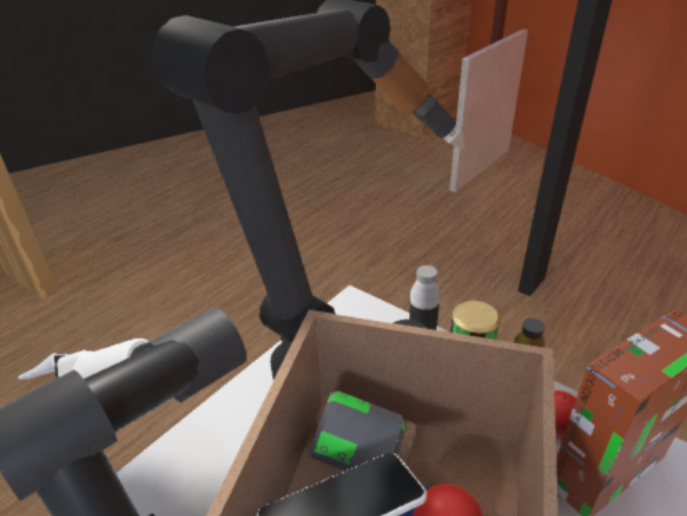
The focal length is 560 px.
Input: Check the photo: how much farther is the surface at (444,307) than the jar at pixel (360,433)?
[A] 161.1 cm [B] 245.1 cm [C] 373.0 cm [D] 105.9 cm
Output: [A] 161.1 cm
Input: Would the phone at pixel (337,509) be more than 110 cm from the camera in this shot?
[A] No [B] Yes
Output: [A] No
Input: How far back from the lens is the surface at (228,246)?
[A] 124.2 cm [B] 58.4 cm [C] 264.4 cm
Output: [C] 264.4 cm
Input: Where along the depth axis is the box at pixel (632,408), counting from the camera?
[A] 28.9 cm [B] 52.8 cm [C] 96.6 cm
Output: [B] 52.8 cm
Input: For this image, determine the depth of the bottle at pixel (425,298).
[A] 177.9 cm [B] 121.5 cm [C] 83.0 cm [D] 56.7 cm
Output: [C] 83.0 cm
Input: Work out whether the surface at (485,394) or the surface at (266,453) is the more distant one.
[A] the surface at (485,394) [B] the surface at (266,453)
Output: [A] the surface at (485,394)
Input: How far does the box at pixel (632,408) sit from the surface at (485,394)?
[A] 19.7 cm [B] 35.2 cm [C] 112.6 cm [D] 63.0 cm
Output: [A] 19.7 cm
